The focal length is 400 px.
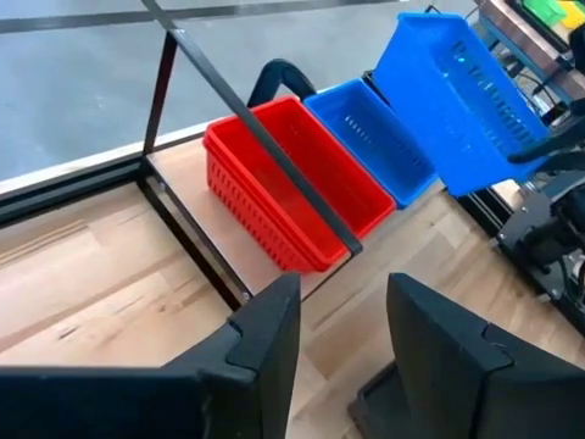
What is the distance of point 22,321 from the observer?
1.039 ft

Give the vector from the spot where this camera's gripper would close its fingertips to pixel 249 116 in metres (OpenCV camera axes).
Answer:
(-0.045, -0.089, 0.160)

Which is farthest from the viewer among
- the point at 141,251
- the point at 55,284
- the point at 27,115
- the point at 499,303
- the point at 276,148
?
the point at 27,115

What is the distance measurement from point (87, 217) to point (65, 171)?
0.161ft

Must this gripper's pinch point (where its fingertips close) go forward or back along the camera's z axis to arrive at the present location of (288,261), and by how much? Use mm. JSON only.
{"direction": "forward", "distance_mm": 241}

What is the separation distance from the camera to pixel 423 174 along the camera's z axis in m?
0.463

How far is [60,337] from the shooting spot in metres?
0.320

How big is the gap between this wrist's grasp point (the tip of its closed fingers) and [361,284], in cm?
36.4

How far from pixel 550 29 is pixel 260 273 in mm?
1771

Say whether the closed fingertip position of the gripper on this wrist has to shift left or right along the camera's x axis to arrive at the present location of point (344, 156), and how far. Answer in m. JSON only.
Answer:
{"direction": "right", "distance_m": 0.035}

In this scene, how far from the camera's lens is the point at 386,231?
1.729 feet

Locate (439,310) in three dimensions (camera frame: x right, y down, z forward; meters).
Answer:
(0.030, 0.018, 0.078)

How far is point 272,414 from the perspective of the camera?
0.219ft

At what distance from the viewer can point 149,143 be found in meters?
0.377

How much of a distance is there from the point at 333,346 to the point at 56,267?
26.7 centimetres

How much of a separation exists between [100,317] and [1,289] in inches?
2.99

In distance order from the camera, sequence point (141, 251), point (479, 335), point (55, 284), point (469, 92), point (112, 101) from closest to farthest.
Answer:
point (479, 335), point (55, 284), point (141, 251), point (469, 92), point (112, 101)

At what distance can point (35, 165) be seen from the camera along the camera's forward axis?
1.394m

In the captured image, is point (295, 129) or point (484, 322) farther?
point (295, 129)

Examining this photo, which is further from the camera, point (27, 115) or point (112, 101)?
point (112, 101)

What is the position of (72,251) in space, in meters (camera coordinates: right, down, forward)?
(-0.195, 0.029, 0.359)

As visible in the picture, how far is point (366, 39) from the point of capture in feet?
9.477

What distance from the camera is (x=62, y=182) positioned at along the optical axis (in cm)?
37.2

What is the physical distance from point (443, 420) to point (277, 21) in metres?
2.801

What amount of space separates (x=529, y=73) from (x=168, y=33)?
158.9cm

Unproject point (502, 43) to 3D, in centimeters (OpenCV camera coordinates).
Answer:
(81.6, -68.3, 148.1)
